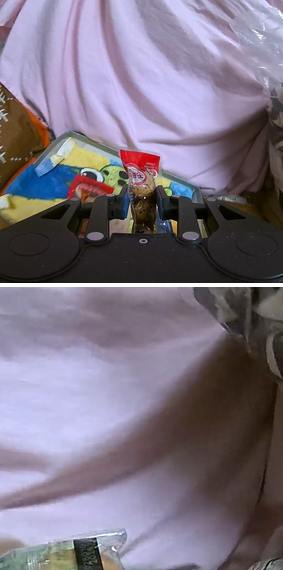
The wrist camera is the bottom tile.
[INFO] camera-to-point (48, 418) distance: 40.6 cm.
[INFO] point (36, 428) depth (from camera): 39.8 cm.
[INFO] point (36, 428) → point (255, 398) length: 25.6 cm.
